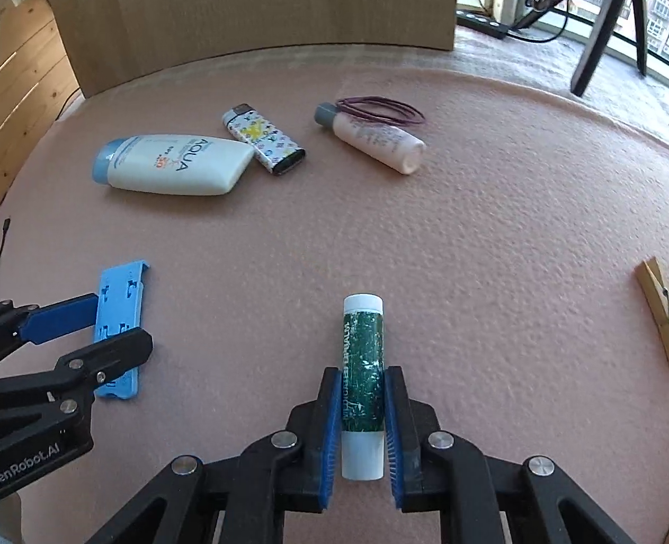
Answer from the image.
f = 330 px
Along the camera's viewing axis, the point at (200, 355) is 5.5 inches out.
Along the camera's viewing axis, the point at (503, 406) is 4.3 inches out.
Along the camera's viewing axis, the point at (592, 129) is 6.4 inches out.
